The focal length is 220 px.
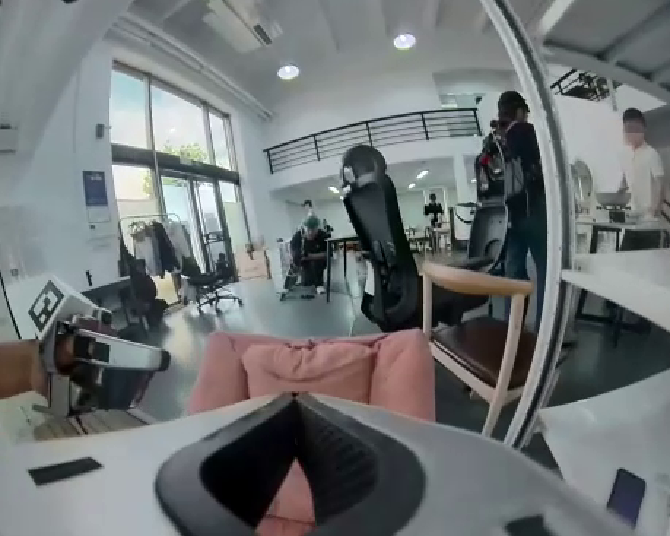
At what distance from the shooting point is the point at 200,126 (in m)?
4.065

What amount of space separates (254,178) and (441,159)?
509.1 centimetres

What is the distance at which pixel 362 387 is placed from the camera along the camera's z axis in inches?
20.55

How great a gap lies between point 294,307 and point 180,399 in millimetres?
1683

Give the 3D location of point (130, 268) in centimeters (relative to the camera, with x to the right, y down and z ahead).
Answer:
(-249.9, -4.1, 200.1)

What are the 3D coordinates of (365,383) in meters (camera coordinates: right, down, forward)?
(0.086, 0.293, 0.525)

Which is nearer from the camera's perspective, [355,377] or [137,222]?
[355,377]

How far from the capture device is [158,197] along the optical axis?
2.969m

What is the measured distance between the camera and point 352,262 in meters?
4.453

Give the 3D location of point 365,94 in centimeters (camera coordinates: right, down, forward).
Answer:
(100.6, -475.5, 529.8)

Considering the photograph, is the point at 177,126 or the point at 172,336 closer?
the point at 172,336

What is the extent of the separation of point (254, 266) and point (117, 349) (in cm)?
485.4

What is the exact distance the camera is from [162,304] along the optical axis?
2.556m

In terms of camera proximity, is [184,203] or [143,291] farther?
[184,203]

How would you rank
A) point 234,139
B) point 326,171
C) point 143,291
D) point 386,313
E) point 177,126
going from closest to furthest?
point 386,313 → point 143,291 → point 177,126 → point 234,139 → point 326,171

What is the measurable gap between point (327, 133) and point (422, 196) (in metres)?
3.211

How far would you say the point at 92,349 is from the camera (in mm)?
125

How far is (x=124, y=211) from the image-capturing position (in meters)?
2.336

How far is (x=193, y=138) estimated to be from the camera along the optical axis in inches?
150.91

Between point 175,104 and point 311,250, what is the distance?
170.23 inches

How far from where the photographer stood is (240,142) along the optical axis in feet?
16.535

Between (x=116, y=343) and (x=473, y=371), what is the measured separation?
784mm

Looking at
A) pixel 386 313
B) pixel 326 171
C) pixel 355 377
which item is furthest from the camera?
pixel 326 171
